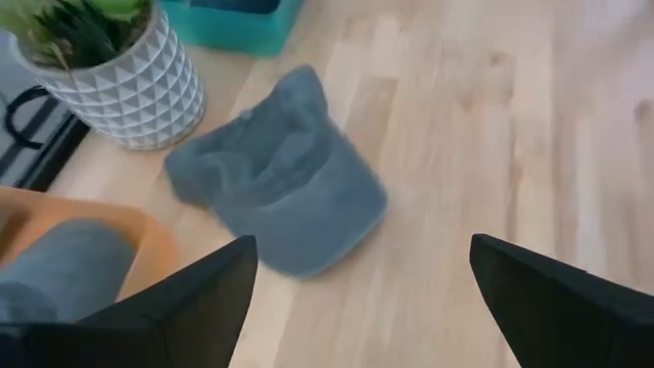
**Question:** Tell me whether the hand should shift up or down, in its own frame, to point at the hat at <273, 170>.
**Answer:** Down

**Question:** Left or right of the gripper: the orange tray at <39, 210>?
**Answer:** Left

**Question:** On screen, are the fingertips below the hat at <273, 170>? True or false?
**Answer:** True

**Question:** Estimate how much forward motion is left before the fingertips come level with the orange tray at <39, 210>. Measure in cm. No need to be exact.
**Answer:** 20 cm

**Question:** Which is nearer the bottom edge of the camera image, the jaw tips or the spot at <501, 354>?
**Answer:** The spot at <501, 354>

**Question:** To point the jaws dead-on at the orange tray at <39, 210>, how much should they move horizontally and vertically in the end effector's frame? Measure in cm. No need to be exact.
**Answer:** Left 30 cm / down 8 cm

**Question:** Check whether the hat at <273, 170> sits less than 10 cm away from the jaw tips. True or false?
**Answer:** False

